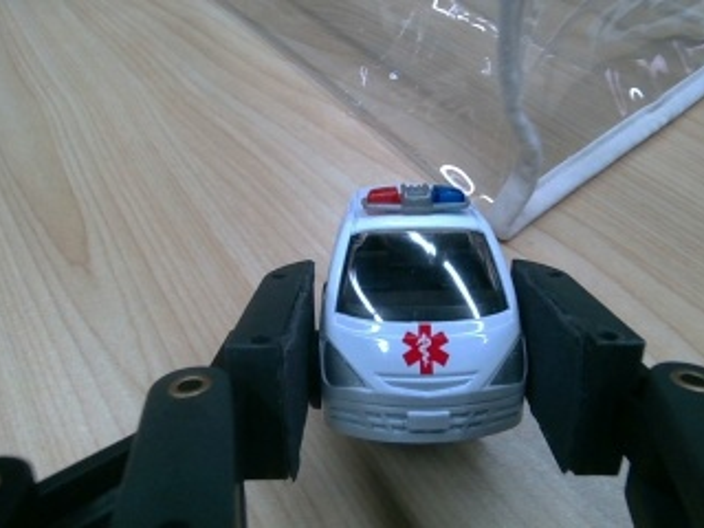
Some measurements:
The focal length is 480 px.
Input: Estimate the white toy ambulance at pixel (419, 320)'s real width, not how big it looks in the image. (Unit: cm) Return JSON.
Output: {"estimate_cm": 3.4}
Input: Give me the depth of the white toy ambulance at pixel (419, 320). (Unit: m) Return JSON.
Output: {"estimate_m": 0.080}
